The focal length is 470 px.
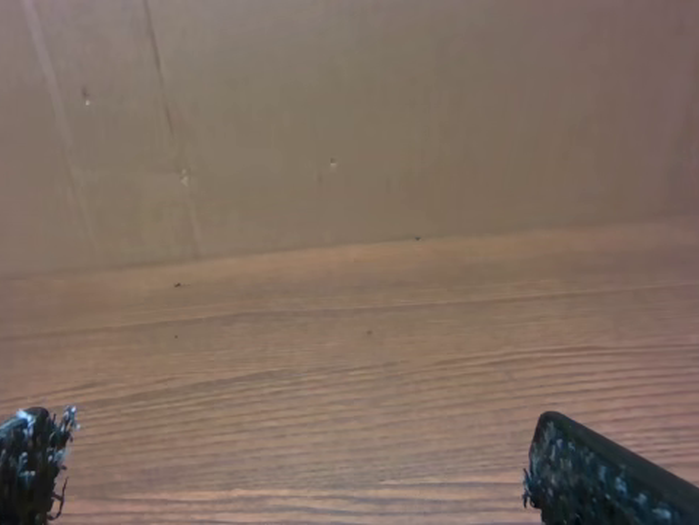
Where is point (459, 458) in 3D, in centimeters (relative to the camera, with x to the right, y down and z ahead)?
(7.1, 12.7, 31.5)

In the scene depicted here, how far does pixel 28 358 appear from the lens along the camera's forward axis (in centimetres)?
44.6

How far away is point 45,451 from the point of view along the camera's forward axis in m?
0.079

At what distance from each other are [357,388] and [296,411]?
5.2 centimetres

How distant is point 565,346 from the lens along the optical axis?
1.351 ft

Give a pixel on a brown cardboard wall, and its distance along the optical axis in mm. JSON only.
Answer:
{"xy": [351, 117], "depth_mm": 572}

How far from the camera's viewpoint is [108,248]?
0.625 metres

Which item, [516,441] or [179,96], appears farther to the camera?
[179,96]

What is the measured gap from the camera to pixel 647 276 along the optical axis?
50.6 cm

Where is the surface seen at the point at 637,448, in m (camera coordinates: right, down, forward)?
(0.180, 0.117, 0.315)

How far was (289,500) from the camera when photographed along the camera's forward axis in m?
0.291

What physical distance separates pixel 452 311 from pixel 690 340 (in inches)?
7.40

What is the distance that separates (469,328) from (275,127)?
32.7 cm

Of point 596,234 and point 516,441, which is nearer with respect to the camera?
point 516,441

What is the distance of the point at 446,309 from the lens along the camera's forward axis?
475 millimetres

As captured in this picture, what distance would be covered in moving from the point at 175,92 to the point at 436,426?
46.7 cm

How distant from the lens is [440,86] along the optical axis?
0.563m

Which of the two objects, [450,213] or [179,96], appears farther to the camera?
[450,213]
